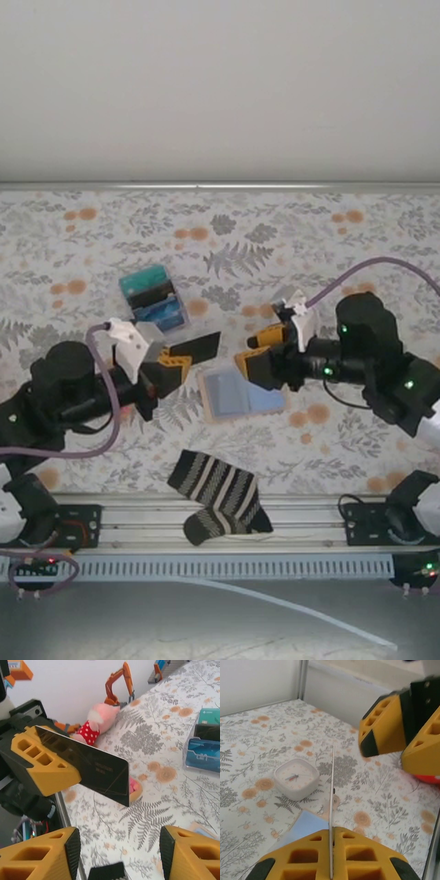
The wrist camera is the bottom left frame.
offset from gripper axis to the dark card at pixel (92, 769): 2.1 cm to the left / 1.1 cm up.
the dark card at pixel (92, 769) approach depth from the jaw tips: 5.5 cm.
